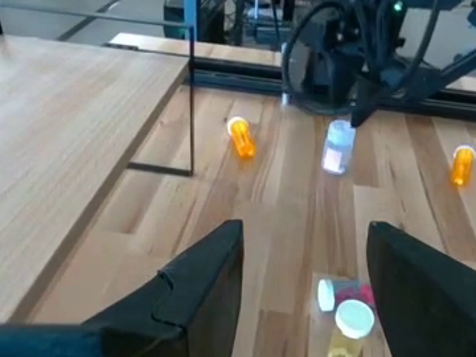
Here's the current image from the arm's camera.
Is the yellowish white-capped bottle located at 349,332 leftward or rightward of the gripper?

right

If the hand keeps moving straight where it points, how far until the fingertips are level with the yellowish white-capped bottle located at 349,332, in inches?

5.6

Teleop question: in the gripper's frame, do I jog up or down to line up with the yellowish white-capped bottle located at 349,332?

down

